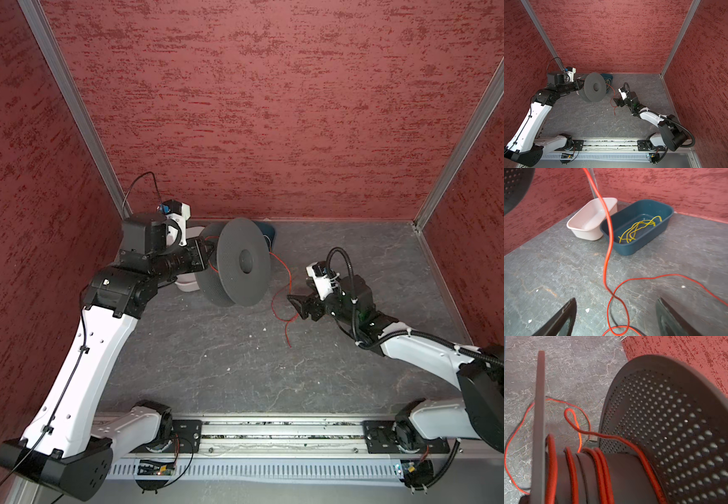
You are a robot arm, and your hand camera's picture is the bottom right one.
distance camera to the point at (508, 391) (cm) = 48
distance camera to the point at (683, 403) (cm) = 12
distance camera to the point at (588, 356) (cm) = 75
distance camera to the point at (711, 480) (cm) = 11
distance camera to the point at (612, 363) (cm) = 84
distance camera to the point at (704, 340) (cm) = 83
